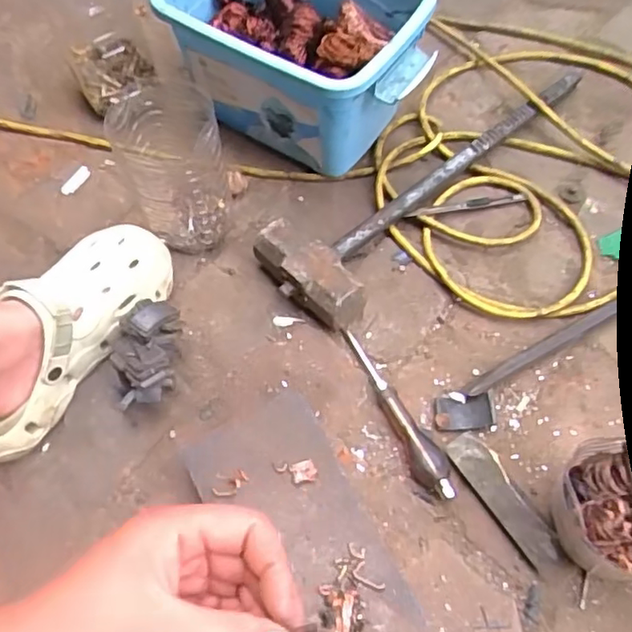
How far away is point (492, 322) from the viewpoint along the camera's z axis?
0.64 m

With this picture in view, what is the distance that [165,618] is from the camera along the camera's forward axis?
245 millimetres

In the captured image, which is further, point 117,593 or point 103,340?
point 103,340

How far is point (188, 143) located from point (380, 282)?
10.23 inches

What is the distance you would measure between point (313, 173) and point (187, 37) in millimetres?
200

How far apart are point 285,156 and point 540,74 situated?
12.99 inches

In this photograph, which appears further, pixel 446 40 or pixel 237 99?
pixel 446 40

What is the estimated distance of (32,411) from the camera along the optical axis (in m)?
0.57

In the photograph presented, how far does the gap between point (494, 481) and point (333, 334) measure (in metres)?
0.21

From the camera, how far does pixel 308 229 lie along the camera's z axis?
27.00 inches

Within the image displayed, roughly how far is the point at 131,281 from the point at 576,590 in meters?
0.50

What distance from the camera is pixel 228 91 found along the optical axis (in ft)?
2.26

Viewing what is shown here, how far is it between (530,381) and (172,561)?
0.44m

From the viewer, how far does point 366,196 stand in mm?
702

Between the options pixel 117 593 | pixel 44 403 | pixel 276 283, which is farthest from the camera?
pixel 276 283

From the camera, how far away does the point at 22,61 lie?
839mm

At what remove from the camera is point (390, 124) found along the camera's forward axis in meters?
0.74

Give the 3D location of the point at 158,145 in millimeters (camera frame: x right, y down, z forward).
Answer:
(-175, -189, 678)

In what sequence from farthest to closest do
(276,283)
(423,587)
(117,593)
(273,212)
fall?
(273,212) → (276,283) → (423,587) → (117,593)

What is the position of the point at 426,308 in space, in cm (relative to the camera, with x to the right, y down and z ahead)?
(11.6, -0.8, 64.3)

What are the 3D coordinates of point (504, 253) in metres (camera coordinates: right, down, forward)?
(0.208, -0.068, 0.671)

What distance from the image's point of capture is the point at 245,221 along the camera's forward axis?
0.71m
